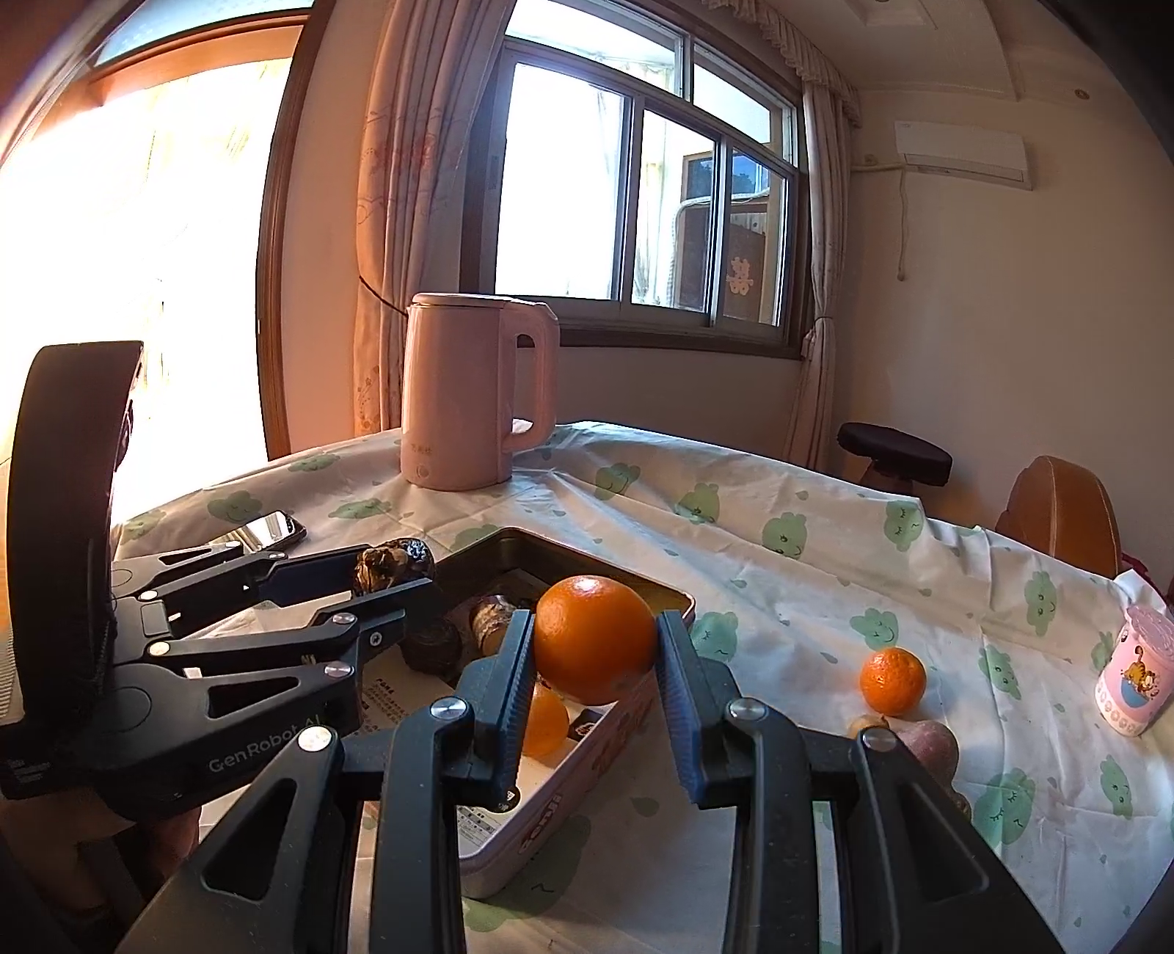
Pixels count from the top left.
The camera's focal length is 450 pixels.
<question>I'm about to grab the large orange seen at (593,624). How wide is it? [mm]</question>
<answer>about 31 mm</answer>
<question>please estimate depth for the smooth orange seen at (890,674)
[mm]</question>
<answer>about 211 mm</answer>
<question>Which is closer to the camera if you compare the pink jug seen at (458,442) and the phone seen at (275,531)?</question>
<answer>the phone</answer>
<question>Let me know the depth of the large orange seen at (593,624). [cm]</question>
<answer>about 10.5 cm</answer>
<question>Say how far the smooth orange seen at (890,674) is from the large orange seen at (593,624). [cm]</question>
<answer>about 21.8 cm</answer>
